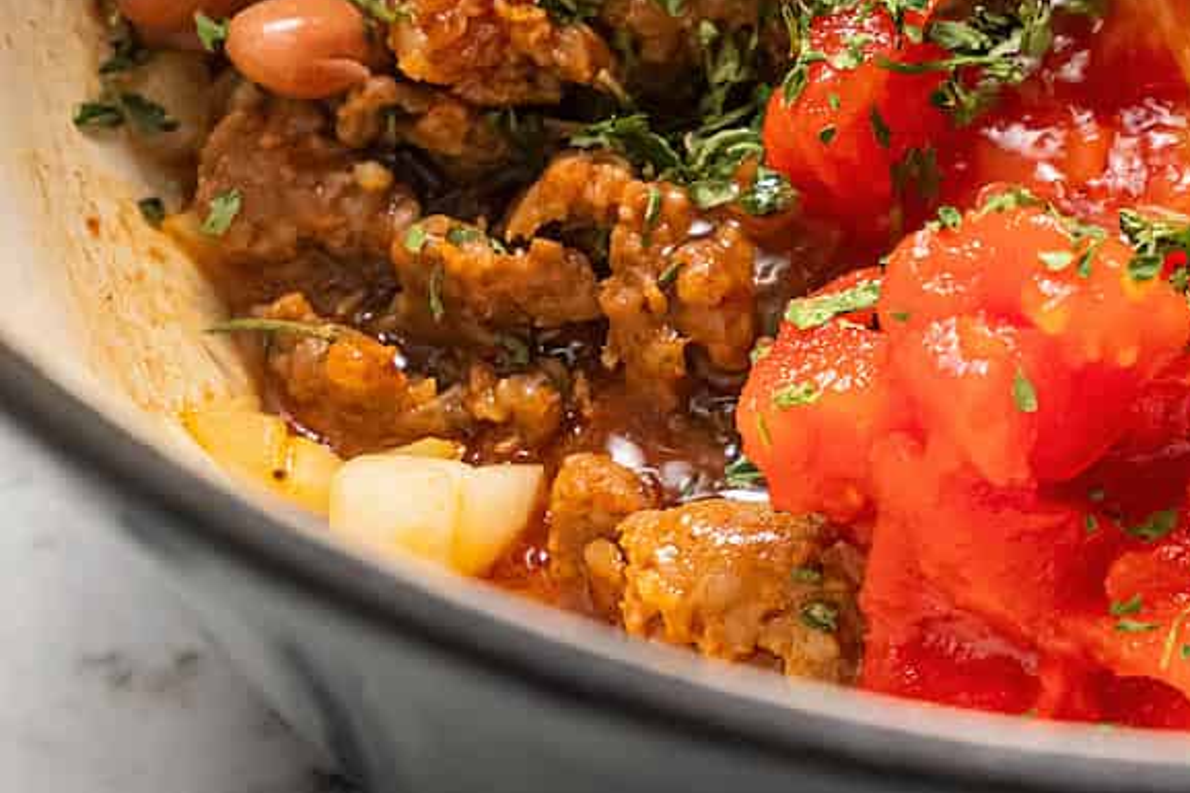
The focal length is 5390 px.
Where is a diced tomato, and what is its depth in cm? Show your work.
Position in the image: (1024, 342)
Edges: (880, 316), (1176, 363)
Apparent span = √((1176 - 880)² + (363 - 316)²) = 300 px
Physical span ≈ 2.8 cm
Depth = focal length × physical span / apparent span = 5390 × 2.8 / 300 = 50.3 cm
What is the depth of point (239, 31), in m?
0.552
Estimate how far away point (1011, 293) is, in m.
0.501
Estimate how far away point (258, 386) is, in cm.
55.1
